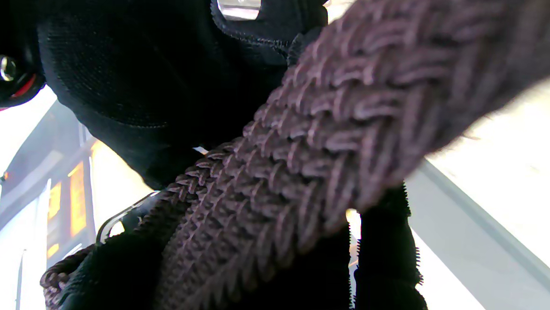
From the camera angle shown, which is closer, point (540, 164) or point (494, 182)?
point (540, 164)

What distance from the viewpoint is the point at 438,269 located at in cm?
34.0

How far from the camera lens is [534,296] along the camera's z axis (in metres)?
0.302

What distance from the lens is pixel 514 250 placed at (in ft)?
1.059

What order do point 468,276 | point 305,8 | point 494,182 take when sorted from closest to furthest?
point 305,8, point 494,182, point 468,276

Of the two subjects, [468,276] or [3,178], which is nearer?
[468,276]

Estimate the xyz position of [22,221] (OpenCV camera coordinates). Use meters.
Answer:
(-0.820, 0.216, 0.769)

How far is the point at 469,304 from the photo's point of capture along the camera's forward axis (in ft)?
1.038

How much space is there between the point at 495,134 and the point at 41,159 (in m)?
1.212

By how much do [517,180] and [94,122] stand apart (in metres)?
0.303

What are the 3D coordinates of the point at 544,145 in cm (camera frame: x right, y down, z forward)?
(16.7, -0.6, 16.7)

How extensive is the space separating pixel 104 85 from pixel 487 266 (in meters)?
0.432

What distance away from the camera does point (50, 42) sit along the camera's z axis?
0.276 ft

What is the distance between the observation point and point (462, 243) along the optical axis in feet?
1.128

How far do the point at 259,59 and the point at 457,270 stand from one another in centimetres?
37.4

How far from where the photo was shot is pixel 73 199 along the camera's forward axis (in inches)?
27.22

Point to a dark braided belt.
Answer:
(322, 139)

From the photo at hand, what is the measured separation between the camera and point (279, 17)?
0.082 m
